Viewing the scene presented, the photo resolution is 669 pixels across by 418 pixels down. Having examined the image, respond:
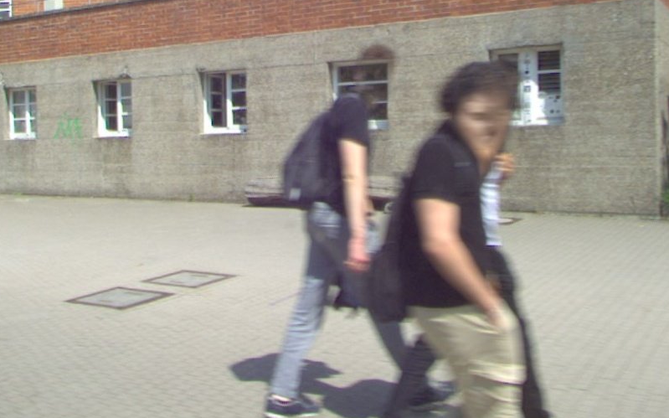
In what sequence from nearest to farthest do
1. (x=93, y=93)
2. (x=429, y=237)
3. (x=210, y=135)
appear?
(x=429, y=237), (x=210, y=135), (x=93, y=93)

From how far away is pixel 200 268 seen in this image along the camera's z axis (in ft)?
28.7

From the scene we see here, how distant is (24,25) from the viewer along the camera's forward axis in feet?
60.7

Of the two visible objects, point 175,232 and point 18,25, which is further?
point 18,25

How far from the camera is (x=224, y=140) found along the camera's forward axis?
629 inches

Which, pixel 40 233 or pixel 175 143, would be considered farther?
pixel 175 143

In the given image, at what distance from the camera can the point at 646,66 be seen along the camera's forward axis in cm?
1231

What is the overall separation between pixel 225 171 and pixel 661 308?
10362 mm

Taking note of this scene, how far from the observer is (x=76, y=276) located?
27.6 ft

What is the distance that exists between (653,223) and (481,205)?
1024cm

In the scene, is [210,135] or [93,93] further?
[93,93]

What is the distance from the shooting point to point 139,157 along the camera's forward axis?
55.9 ft

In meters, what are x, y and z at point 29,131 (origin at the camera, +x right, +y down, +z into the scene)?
(-7.27, -1.75, 18.96)

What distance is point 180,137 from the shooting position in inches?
650

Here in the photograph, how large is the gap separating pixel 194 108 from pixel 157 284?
350 inches

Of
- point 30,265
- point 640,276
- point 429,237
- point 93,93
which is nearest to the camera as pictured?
point 429,237

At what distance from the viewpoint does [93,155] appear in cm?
1771

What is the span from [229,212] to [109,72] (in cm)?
517

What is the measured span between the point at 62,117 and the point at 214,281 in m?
11.5

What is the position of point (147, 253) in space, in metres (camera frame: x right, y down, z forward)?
(-2.28, 0.52, 9.87)

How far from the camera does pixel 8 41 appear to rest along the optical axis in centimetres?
1882

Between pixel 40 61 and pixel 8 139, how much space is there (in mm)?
2092

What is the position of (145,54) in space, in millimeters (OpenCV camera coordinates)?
(-3987, -3122, 16800)
